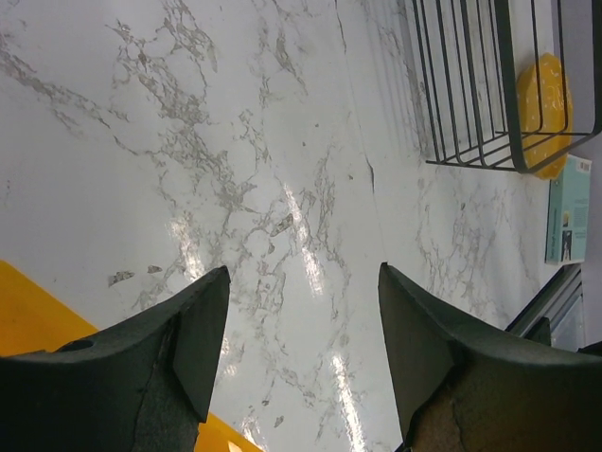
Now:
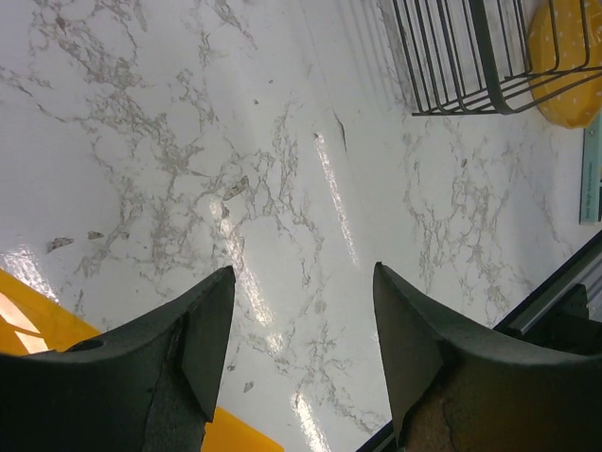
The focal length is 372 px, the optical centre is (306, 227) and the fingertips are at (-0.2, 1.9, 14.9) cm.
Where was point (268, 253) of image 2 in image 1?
[304, 288]
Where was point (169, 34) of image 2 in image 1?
[236, 76]
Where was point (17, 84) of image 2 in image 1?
[97, 116]
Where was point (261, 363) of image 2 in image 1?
[292, 397]
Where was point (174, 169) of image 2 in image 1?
[230, 205]
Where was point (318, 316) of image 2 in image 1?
[342, 349]
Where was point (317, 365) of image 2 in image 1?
[338, 397]
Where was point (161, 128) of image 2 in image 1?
[221, 164]
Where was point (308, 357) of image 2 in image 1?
[332, 390]
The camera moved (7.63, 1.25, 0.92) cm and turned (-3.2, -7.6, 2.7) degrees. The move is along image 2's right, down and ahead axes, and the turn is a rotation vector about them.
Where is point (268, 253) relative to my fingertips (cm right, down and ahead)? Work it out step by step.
In image 1: (304, 288)
Lens distortion: small
With the camera's turn undone = (304, 288) rotated by (3.2, 7.6, -2.7) degrees = (356, 266)
Disparity in x = 356 - 268 = 88 px
Pixels from centre = 356 - 306 = 50 px
Depth = (focal length * move right - pixels from centre * move ahead) / disparity = (372 * 7.63 - 50 * 0.92) / 88 = (2838.36 - 46) / 88 = 2792.36 / 88 = 31.7 cm
Right of the camera = (x - centre x) * depth / focal length = (268 - 306) * 31.7 / 372 = -3.2 cm
Down from the camera = (y - centre y) * depth / focal length = (253 - 227) * 31.7 / 372 = 2.2 cm
Offset = (right, down, depth) - fingertips = (-3.2, 2.2, 31.7) - (-0.2, 1.9, 14.9) = (-3.0, 0.3, 16.8) cm
Between the fingers? no
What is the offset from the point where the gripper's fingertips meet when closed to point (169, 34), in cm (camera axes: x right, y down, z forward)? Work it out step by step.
In image 1: (236, 76)
Lens distortion: small
With the camera's turn undone = (236, 76) rotated by (3.2, 7.6, -2.7) degrees = (278, 56)
Disparity in x = 278 - 169 = 109 px
Pixels from centre = 278 - 306 = -28 px
Depth = (focal length * move right - pixels from centre * move ahead) / disparity = (372 * 7.63 - (-28) * 0.92) / 109 = (2838.36 - (-25.76)) / 109 = 2864.12 / 109 = 26.3 cm
Right of the camera: about -9.8 cm
Down from the camera: about -13.8 cm
Offset = (right, down, depth) - fingertips = (-9.8, -13.8, 26.3) - (-0.2, 1.9, 14.9) = (-9.6, -15.7, 11.4) cm
Between the fingers? no
